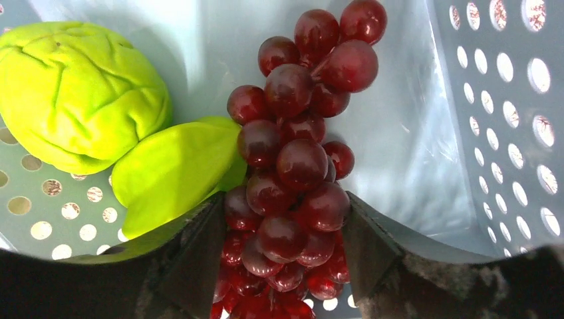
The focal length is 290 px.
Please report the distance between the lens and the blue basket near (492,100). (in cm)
10.4 cm
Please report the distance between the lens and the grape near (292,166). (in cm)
11.0 cm
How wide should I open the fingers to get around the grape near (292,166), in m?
0.021 m
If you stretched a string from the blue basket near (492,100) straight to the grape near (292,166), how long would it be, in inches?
3.0 in
